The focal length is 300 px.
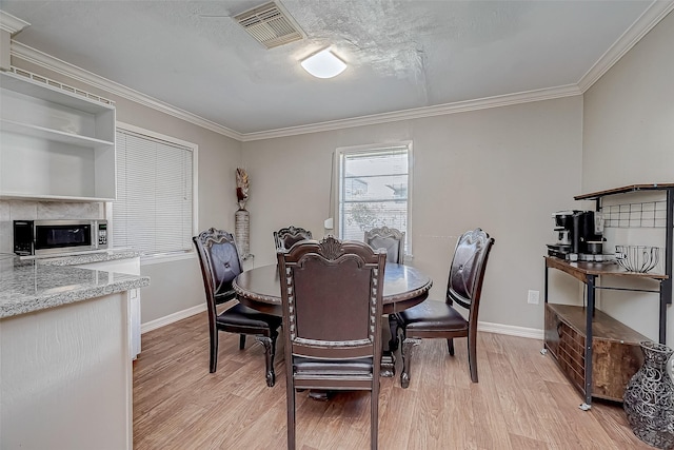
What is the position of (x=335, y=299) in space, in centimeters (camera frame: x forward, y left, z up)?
(145, 1, -36)

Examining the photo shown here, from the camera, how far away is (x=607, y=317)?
7.38ft

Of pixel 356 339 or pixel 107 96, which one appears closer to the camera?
pixel 356 339

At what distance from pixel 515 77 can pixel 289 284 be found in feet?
8.92

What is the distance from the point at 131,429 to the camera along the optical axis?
3.70 feet

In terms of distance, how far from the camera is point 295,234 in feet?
11.2

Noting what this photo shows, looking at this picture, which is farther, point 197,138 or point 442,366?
point 197,138

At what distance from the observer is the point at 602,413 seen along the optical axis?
183 centimetres

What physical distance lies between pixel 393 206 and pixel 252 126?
220cm

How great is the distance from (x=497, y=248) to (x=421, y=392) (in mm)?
1808

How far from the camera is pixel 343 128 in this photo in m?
3.89

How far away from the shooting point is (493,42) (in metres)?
2.15

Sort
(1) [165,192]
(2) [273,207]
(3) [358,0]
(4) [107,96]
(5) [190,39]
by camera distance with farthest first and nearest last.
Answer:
1. (2) [273,207]
2. (1) [165,192]
3. (4) [107,96]
4. (5) [190,39]
5. (3) [358,0]

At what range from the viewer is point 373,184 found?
3.78m

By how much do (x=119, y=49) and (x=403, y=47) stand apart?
2119 mm

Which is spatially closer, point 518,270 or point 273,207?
point 518,270

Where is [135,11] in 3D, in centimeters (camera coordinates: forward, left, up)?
(185, 124, 132)

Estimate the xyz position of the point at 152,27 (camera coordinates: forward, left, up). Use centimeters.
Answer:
(201, 124, 132)

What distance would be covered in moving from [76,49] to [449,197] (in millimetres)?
3542

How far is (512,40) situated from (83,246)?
3.60 metres

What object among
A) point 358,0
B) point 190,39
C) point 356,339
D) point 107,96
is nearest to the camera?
point 356,339

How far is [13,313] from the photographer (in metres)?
0.80

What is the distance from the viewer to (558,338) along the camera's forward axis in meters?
2.34
